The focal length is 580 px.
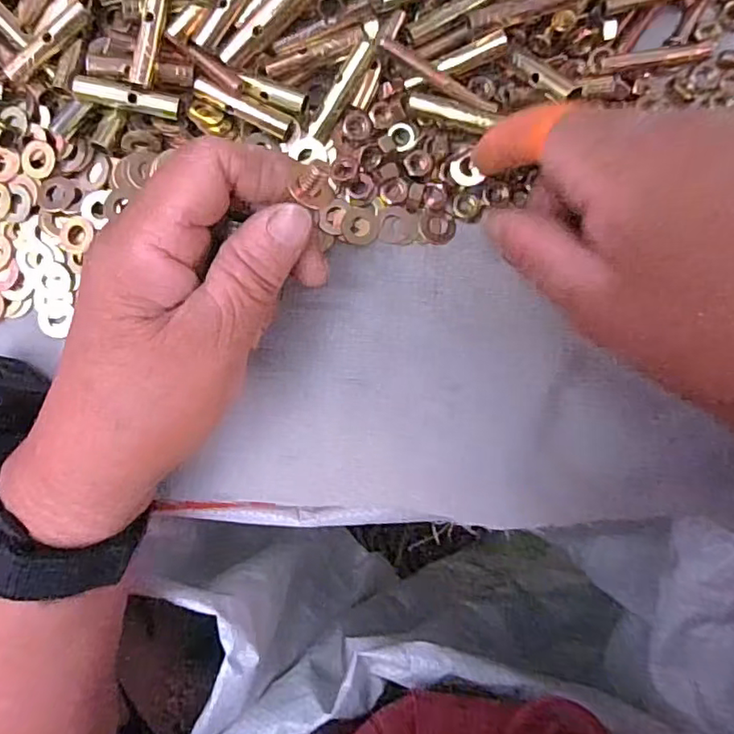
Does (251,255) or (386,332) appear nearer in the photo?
(251,255)

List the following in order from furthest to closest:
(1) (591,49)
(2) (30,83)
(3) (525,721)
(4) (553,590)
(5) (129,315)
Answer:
(4) (553,590) > (3) (525,721) > (1) (591,49) > (2) (30,83) > (5) (129,315)

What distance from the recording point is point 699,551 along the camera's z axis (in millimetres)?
327

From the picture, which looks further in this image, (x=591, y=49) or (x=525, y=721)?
(x=525, y=721)

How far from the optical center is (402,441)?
0.833 ft

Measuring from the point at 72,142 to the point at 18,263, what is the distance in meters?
0.058

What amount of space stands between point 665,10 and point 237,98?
0.645 feet

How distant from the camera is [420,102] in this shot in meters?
0.230

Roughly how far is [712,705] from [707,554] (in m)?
0.074

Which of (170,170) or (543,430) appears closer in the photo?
(170,170)

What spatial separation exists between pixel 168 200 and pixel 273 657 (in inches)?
10.30

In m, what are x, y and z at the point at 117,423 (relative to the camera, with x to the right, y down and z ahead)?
(-0.074, 0.017, 0.166)

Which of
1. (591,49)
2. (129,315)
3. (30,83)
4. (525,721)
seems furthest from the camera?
(525,721)

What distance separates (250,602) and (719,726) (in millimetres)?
237

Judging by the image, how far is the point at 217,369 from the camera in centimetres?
17.4

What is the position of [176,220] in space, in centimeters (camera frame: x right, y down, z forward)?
(-5.7, -4.4, 16.2)

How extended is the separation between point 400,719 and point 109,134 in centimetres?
29.1

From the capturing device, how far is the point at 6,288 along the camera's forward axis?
0.753 ft

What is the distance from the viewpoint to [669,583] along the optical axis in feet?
1.101

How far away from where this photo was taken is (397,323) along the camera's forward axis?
0.823 ft

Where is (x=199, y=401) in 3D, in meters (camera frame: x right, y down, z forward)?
(-0.052, 0.010, 0.175)

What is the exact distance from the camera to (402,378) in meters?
0.252

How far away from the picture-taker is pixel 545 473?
0.261 m
